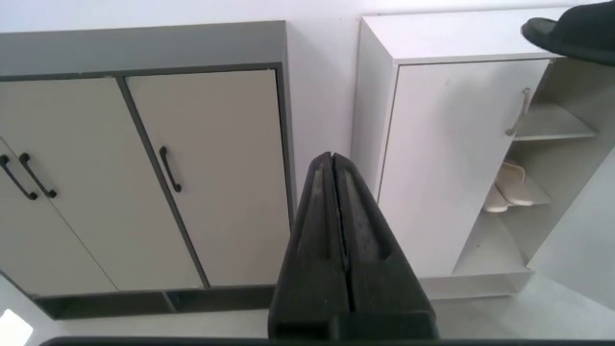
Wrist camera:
**Question:** Tell me how far it is between the surface at <92, 280> and the surface at <187, 36>. Answer in centimetres.
**Answer:** It comes to 64 cm.

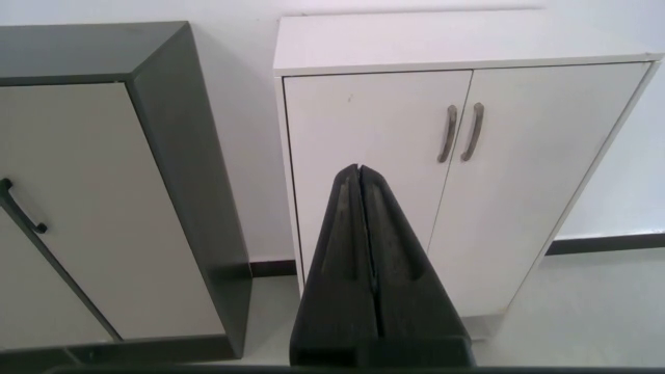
**Question:** Tell me how far it is between the surface at <629, 188> and the surface at <464, 279>. Answer in centimetres.
**Answer:** It comes to 63 cm.

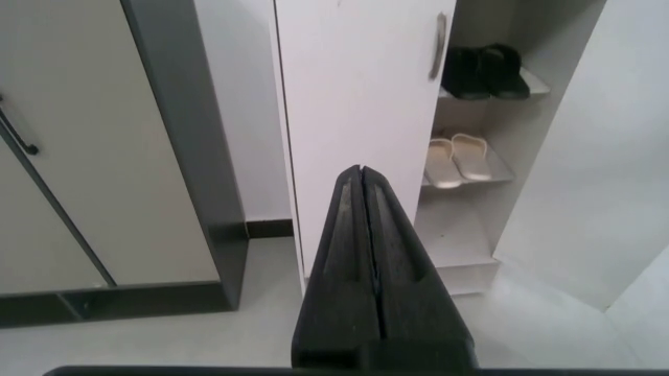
**Question:** Tell me how far it is between the surface at <10, 178> and the surface at <593, 60>. Answer in centimetres.
**Answer:** It comes to 93 cm.

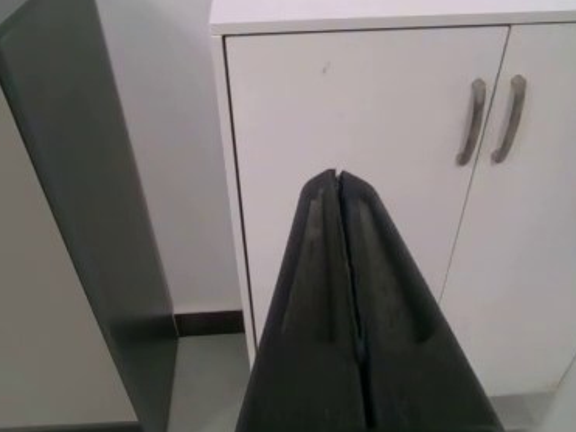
**Question:** Tell me how far it is between the surface at <522, 306> and the surface at <513, 179>. Answer in centimetres.
**Answer:** It comes to 23 cm.

